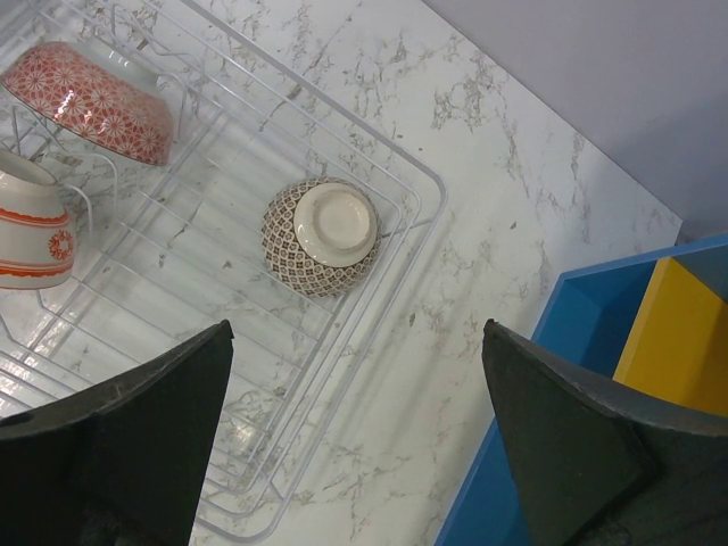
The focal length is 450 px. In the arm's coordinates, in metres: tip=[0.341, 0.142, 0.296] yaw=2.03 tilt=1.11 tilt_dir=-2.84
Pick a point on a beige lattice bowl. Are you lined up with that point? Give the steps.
Beige lattice bowl: at (322, 226)
Going straight down, the gripper lands at: (267, 359)
Gap right in the image ≈ 0.032 m
Gap up in the image ≈ 0.106 m
Image right, in the arm's axes = (cos(yaw), sin(yaw)) = (cos(2.03), sin(2.03)) = (-0.443, 0.896)
Image up, in the arm's axes = (-sin(yaw), cos(yaw)) = (-0.896, -0.443)
Move = gap right × image right + gap up × image up = 0.032 × (-0.443, 0.896) + 0.106 × (-0.896, -0.443) = (-0.109, -0.018) m
Target = tip + move = (0.341, 0.142) + (-0.109, -0.018) = (0.232, 0.124) m
Distance to move = √((-0.109)² + (-0.018)²) = 0.110 m
Lined up (within 0.02 m)? 0.110 ≥ 0.02, so no
